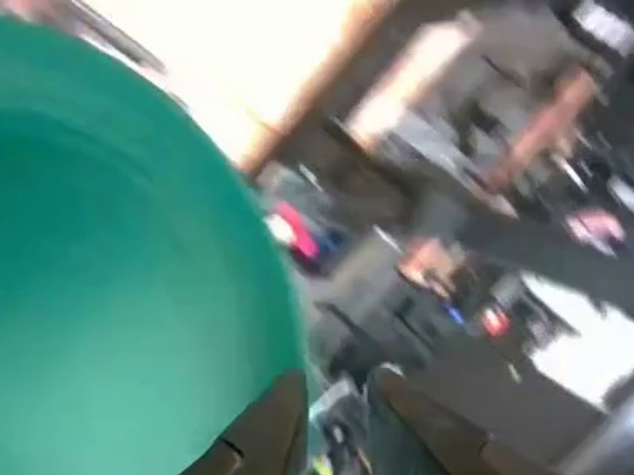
jaw tip to the green plate at (15, 285) distance: 12.8 cm
